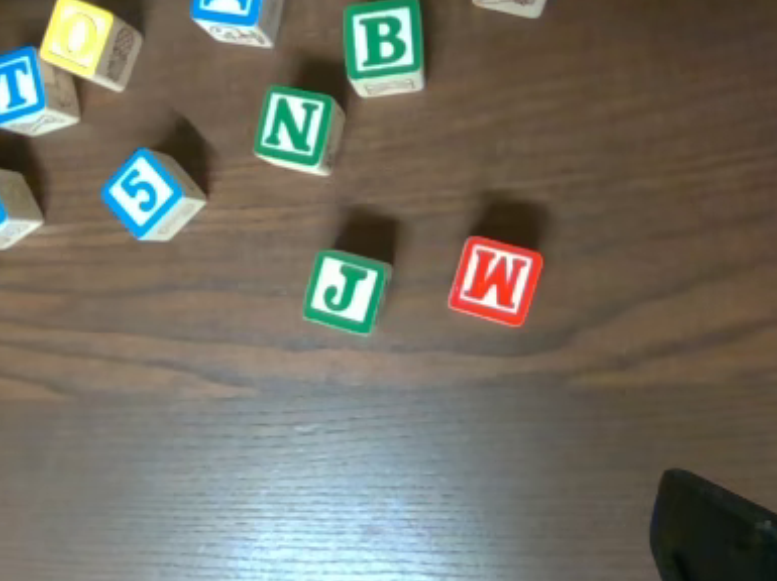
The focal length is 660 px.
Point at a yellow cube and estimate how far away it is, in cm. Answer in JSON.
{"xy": [89, 43], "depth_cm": 28.9}
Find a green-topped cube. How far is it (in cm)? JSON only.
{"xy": [299, 124], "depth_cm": 27.0}
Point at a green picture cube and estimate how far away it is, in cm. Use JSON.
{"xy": [380, 23], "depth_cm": 26.0}
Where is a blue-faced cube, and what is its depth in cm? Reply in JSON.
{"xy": [237, 3], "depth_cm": 27.2}
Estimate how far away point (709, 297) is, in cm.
26.7
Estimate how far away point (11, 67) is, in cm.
29.8
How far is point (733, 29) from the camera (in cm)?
25.8
